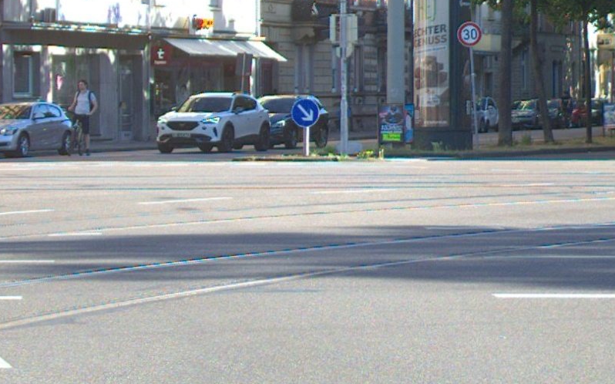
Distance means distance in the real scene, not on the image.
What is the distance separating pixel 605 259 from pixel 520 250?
1.26 meters

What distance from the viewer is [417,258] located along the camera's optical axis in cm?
1984

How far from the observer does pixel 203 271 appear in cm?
1878

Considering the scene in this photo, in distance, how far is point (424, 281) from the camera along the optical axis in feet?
59.1

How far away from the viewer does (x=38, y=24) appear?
77406mm

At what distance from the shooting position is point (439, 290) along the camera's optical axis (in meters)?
17.5

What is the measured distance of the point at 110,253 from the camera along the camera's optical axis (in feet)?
66.8

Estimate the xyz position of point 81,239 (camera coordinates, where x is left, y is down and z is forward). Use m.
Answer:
(1.91, 0.39, 22.44)

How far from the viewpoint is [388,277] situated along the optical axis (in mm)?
18300

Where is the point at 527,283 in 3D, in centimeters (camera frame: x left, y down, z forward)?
(-149, 62, 1796)

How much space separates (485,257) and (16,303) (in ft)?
16.6

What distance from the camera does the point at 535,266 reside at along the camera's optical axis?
19.3m

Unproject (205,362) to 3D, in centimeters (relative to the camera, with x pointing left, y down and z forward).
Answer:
(51, 84, 1319)

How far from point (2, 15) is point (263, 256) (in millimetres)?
55814

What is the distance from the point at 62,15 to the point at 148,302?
6336 cm

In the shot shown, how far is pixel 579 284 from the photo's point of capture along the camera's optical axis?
18.0 metres
